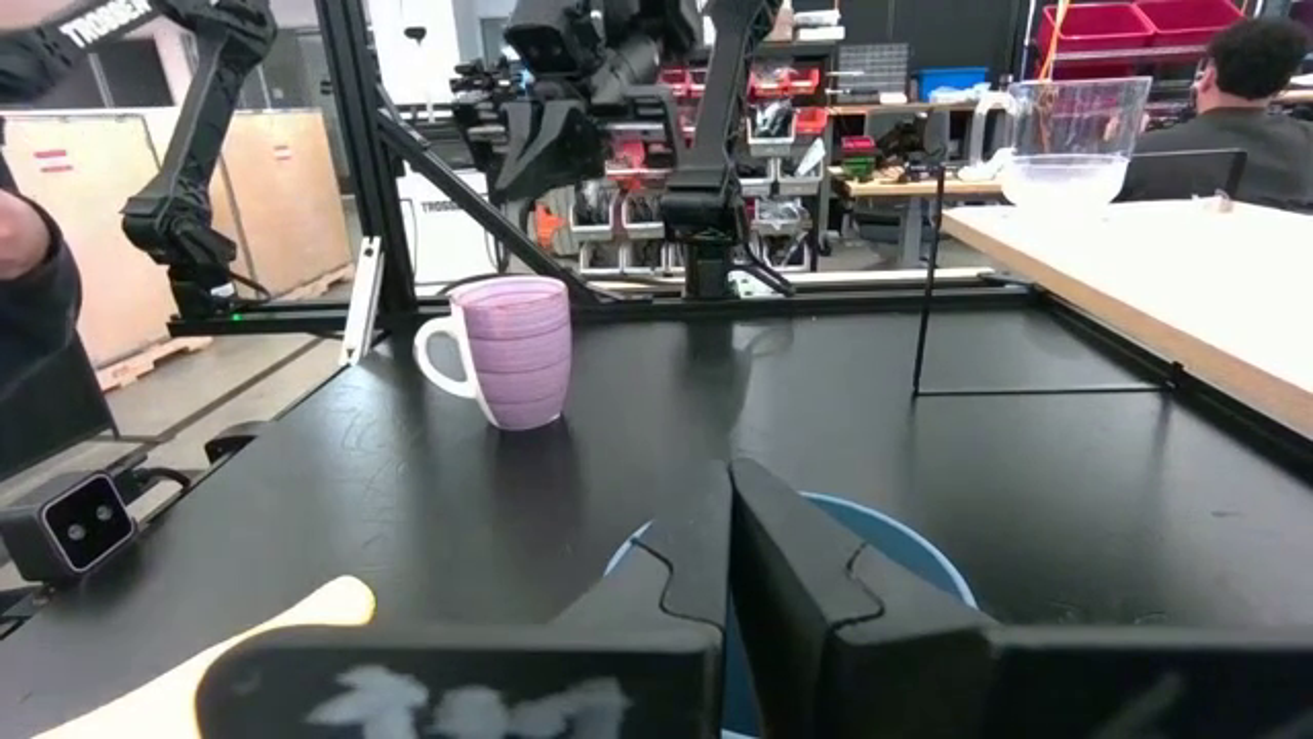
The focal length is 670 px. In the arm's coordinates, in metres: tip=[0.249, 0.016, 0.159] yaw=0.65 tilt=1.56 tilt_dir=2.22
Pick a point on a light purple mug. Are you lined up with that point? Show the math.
Light purple mug: at (507, 321)
Where the gripper would land if lowered straight down: below the image
Gap right in the image ≈ -0.124 m
Gap up in the image ≈ 0.363 m
Image right, in the arm's axes = (cos(yaw), sin(yaw)) = (cos(0.65), sin(0.65)) = (0.796, 0.605)
Image up, in the arm's axes = (-sin(yaw), cos(yaw)) = (-0.605, 0.796)
Move = gap right × image right + gap up × image up = -0.124 × (0.796, 0.605) + 0.363 × (-0.605, 0.796) = (-0.318, 0.214) m
New position = tip + move = (0.249, 0.016) + (-0.318, 0.214) = (-0.069, 0.230) m
Length of the move = √((-0.318)² + 0.214²) = 0.383 m
Lined up (within 0.02 m)? 0.383 ≥ 0.02, so no
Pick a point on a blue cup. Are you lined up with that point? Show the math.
Blue cup: at (899, 540)
Where the gripper would land if lowered straight down: below the image
Gap right in the image ≈ 0.048 m
Gap up in the image ≈ 0.046 m
Image right, in the arm's axes = (cos(yaw), sin(yaw)) = (cos(0.65), sin(0.65)) = (0.796, 0.605)
Image up, in the arm's axes = (-sin(yaw), cos(yaw)) = (-0.605, 0.796)
Move = gap right × image right + gap up × image up = 0.048 × (0.796, 0.605) + 0.046 × (-0.605, 0.796) = (0.010, 0.066) m
New position = tip + move = (0.249, 0.016) + (0.010, 0.066) = (0.259, 0.082) m
Length of the move = √(0.010² + 0.066²) = 0.067 m
Lined up (within 0.02 m)? 0.067 ≥ 0.02, so no
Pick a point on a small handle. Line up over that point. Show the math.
Small handle: at (454, 389)
Where the gripper would land if lowered straight down: below the image
Gap right in the image ≈ -0.180 m
Gap up in the image ≈ 0.388 m
Image right, in the arm's axes = (cos(yaw), sin(yaw)) = (cos(0.65), sin(0.65)) = (0.796, 0.605)
Image up, in the arm's axes = (-sin(yaw), cos(yaw)) = (-0.605, 0.796)
Move = gap right × image right + gap up × image up = -0.180 × (0.796, 0.605) + 0.388 × (-0.605, 0.796) = (-0.378, 0.200) m
New position = tip + move = (0.249, 0.016) + (-0.378, 0.200) = (-0.129, 0.216) m
Length of the move = √((-0.378)² + 0.200²) = 0.428 m
Already lined up (within 0.02 m)? 0.428 ≥ 0.02, so no
